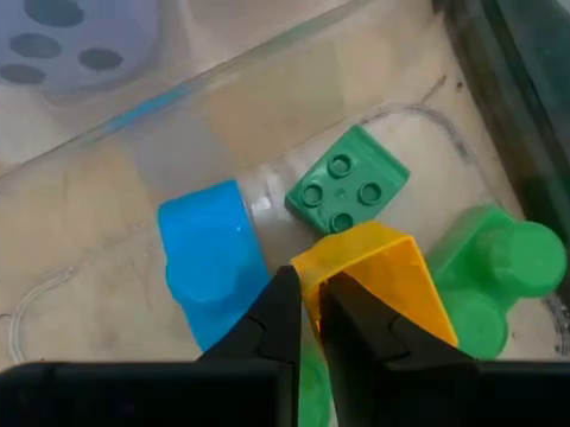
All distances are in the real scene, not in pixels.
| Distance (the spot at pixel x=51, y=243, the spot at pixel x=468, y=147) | 19.7 centimetres |
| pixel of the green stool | not in the image |
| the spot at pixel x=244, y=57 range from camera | 18.1 centimetres |
